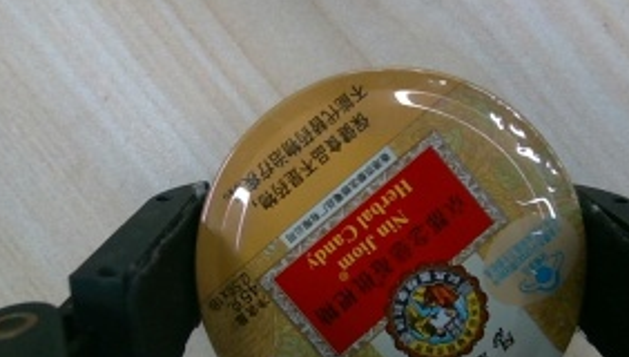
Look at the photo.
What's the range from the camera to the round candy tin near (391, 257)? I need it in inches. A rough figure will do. 3
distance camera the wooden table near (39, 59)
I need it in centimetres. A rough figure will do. 11
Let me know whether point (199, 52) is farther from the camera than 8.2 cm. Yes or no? yes
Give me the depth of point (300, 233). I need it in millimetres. 76
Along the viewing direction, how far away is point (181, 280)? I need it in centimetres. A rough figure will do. 8
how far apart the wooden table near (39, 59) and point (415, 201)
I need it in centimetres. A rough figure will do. 9
